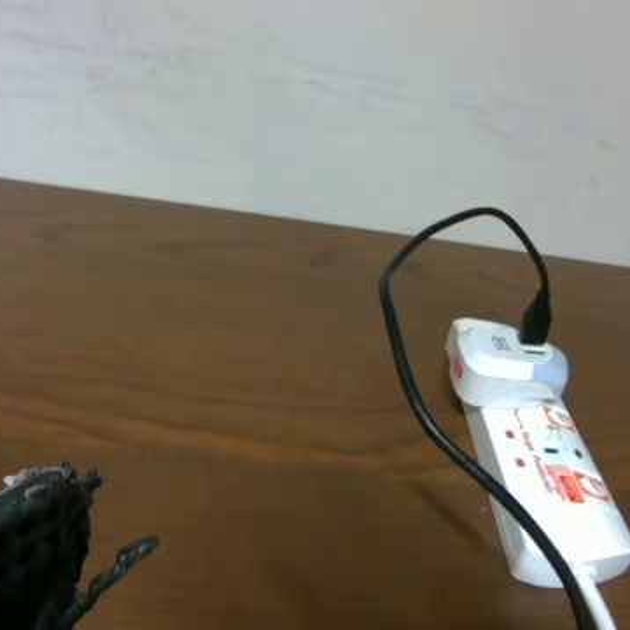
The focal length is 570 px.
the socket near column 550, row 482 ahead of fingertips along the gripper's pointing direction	0.169m
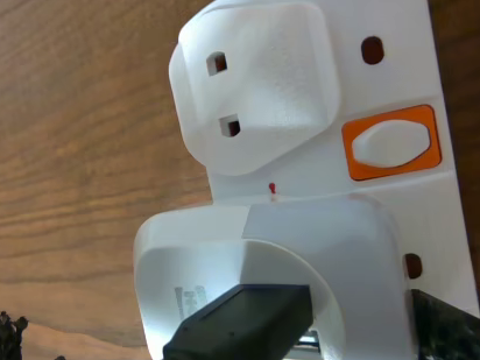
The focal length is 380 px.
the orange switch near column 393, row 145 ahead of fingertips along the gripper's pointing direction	0.019m
